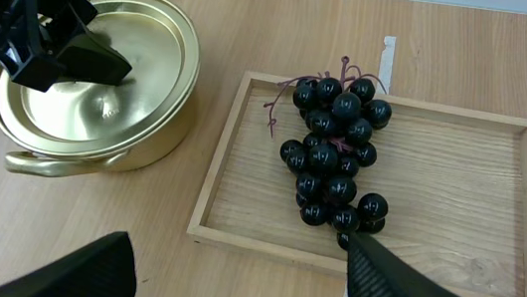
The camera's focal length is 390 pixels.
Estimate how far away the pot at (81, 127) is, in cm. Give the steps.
Physical size ≈ 17.7 cm
Edges: (11, 172), (187, 18)
Size in pixels = √((187 - 11)² + (172 - 18)²) = 234 px
Distance = focal length · physical size / size in pixels = 390 · 17.7 / 234 = 29.5 cm
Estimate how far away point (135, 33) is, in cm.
33.1
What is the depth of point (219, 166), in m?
0.32
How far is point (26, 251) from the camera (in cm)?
31.9
